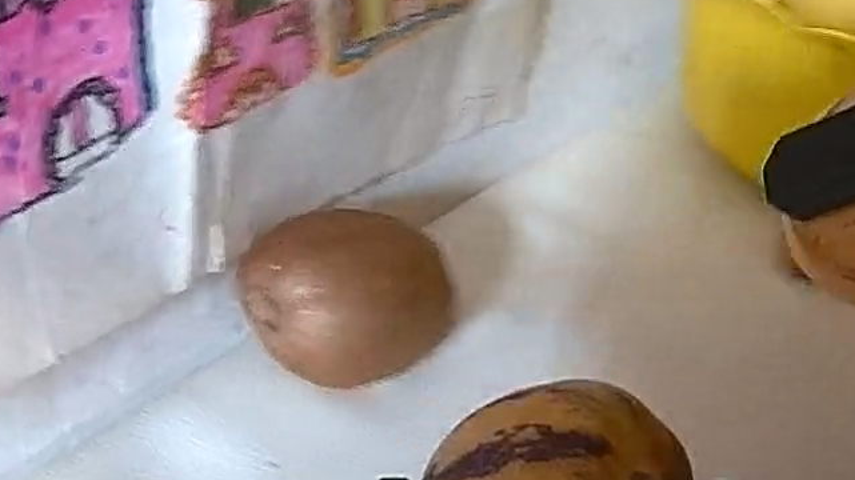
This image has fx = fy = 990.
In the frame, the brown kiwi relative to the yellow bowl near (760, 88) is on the left.
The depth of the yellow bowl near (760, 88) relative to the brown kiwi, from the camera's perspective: farther.
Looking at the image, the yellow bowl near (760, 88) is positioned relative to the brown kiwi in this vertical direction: up.
